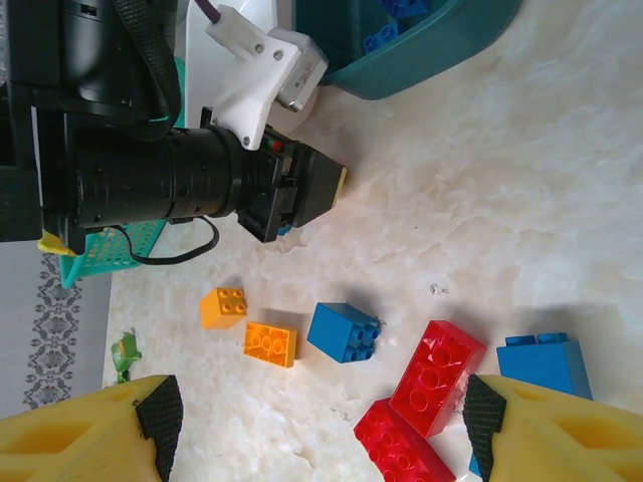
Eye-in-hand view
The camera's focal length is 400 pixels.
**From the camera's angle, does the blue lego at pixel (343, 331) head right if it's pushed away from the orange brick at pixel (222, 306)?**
Yes

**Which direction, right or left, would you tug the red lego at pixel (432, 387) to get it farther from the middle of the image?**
Right

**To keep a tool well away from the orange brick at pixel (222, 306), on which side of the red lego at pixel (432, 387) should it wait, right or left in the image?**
Right

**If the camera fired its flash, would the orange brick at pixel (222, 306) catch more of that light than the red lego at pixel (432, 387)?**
No

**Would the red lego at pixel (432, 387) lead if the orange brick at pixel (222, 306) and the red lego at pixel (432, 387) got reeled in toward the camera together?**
Yes

